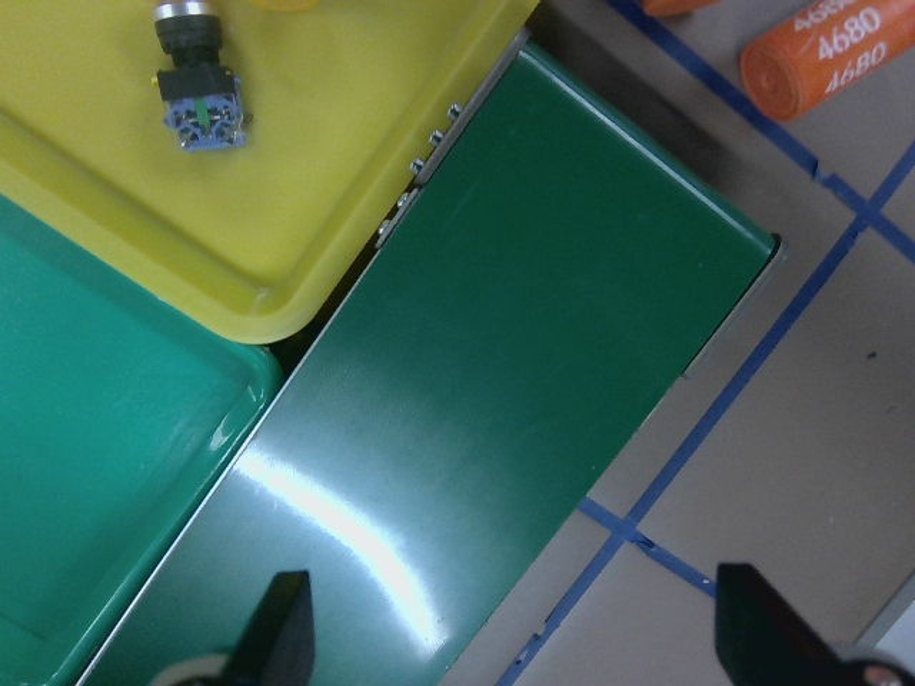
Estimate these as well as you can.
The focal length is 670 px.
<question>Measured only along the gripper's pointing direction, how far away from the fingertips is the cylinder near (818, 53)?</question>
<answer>195 mm</answer>
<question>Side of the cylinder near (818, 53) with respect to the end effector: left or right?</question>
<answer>right</answer>
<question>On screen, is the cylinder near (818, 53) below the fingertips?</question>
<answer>no</answer>
